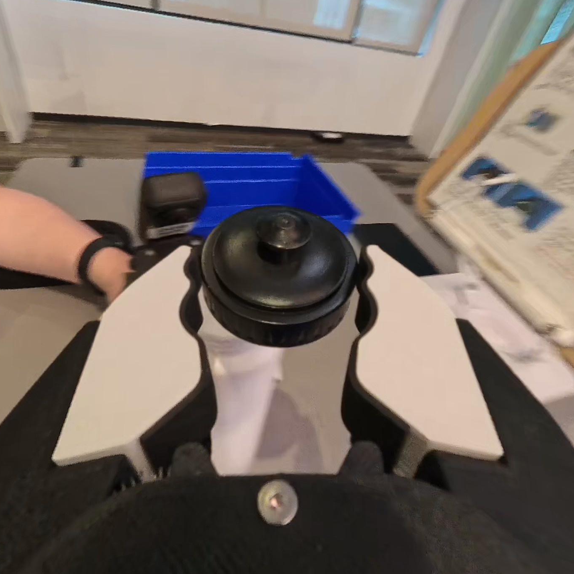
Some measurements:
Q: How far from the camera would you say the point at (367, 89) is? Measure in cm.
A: 297.8 cm
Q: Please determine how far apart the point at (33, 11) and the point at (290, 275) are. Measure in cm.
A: 297.7 cm
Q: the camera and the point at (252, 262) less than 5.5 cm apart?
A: no
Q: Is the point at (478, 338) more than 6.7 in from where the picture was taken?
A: no
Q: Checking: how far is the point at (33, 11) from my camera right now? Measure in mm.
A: 1979 mm
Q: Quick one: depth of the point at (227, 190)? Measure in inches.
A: 24.0 in
